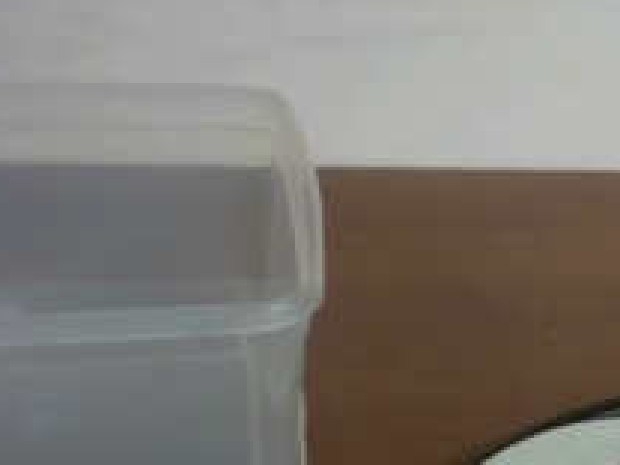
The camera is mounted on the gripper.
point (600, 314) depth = 48.0 cm.
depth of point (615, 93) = 62.8 cm.
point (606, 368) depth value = 43.7 cm.
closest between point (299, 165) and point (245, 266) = Point (299, 165).
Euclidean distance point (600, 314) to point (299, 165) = 19.9 cm.
